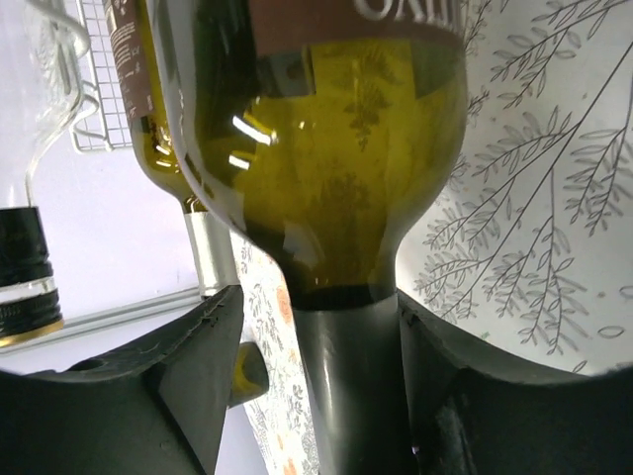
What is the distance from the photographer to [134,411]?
0.059 meters

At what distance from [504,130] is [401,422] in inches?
4.19

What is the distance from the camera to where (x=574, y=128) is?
0.119 m

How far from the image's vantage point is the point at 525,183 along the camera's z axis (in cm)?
13.6

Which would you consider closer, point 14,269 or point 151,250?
point 14,269

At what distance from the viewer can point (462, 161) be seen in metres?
0.159

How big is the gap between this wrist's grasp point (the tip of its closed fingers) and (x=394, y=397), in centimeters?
5.7

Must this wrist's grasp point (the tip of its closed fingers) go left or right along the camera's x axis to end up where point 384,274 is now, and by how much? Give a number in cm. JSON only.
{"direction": "right", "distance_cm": 1.9}

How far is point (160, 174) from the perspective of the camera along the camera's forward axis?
259 millimetres

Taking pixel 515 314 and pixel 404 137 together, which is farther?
pixel 515 314

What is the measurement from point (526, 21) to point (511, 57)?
0.037ft

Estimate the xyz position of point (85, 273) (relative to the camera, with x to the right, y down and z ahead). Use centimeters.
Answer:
(-43.4, 6.1, 71.5)

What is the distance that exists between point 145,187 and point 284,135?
2.079 ft

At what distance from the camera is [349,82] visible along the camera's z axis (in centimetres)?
8.2

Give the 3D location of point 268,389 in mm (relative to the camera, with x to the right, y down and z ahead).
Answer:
(-65, 194, 504)

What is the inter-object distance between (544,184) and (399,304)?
6.6cm

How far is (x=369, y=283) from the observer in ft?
0.323

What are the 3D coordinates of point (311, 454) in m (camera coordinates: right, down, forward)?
(-0.007, 0.226, 0.405)

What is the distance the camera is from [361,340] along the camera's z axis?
9.8 centimetres

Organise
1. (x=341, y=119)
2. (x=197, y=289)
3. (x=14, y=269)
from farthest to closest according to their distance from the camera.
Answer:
(x=197, y=289), (x=14, y=269), (x=341, y=119)

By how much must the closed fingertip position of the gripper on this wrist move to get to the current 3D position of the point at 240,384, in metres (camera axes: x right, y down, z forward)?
(-0.094, 0.158, 0.328)

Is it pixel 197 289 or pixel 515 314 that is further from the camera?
pixel 197 289

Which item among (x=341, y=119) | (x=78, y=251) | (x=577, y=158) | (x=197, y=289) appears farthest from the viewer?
(x=197, y=289)

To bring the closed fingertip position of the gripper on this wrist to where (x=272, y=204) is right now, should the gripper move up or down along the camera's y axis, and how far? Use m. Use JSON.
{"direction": "up", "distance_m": 0.028}

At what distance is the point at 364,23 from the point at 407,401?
9.3 cm

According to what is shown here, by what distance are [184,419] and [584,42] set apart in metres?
0.146

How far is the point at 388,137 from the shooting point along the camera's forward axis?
8.7 cm
